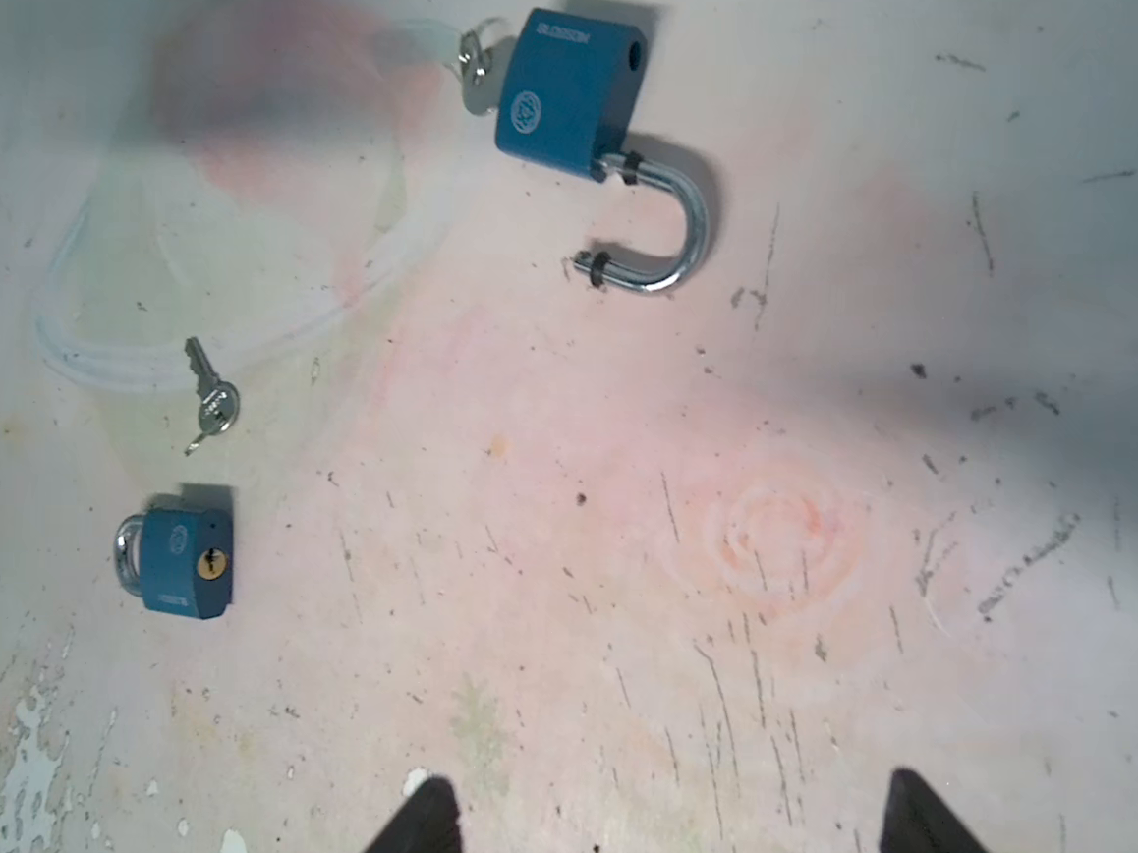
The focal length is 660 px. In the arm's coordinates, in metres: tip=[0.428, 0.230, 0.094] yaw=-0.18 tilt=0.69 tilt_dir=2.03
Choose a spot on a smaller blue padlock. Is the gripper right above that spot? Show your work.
Smaller blue padlock: pixel (174, 547)
Where the gripper would land: (791, 671)
Error right in the picture ≈ -0.226 m
Error up in the picture ≈ 0.020 m
Picture right, in the arm's axes = (cos(yaw), sin(yaw)) = (cos(-0.18), sin(-0.18)) = (0.984, -0.179)
Picture up, in the arm's axes = (-sin(yaw), cos(yaw)) = (0.179, 0.984)
Move = error right × picture right + error up × picture up = -0.226 × (0.984, -0.179) + 0.020 × (0.179, 0.984) = (-0.219, 0.060) m
New position = tip + move = (0.428, 0.230) + (-0.219, 0.060) = (0.209, 0.290) m
Length of the move = √((-0.219)² + 0.060²) = 0.227 m
Lined up (within 0.02 m)? 0.227 ≥ 0.02, so no
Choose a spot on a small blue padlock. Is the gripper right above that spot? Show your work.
Small blue padlock: pixel (574, 73)
Where the gripper would land: (791, 671)
Error right in the picture ≈ -0.051 m
Error up in the picture ≈ 0.145 m
Picture right, in the arm's axes = (cos(yaw), sin(yaw)) = (cos(-0.18), sin(-0.18)) = (0.984, -0.179)
Picture up, in the arm's axes = (-sin(yaw), cos(yaw)) = (0.179, 0.984)
Move = error right × picture right + error up × picture up = -0.051 × (0.984, -0.179) + 0.145 × (0.179, 0.984) = (-0.024, 0.152) m
New position = tip + move = (0.428, 0.230) + (-0.024, 0.152) = (0.404, 0.382) m
Length of the move = √((-0.024)² + 0.152²) = 0.154 m
Lined up (within 0.02 m)? 0.154 ≥ 0.02, so no
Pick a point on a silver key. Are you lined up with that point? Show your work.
Silver key: pixel (220, 400)
Where the gripper would land: (791, 671)
Error right in the picture ≈ -0.223 m
Error up in the picture ≈ 0.073 m
Picture right, in the arm's axes = (cos(yaw), sin(yaw)) = (cos(-0.18), sin(-0.18)) = (0.984, -0.179)
Picture up, in the arm's axes = (-sin(yaw), cos(yaw)) = (0.179, 0.984)
Move = error right × picture right + error up × picture up = -0.223 × (0.984, -0.179) + 0.073 × (0.179, 0.984) = (-0.206, 0.112) m
New position = tip + move = (0.428, 0.230) + (-0.206, 0.112) = (0.222, 0.342) m
Length of the move = √((-0.206)² + 0.112²) = 0.234 m
Lined up (within 0.02 m)? 0.234 ≥ 0.02, so no
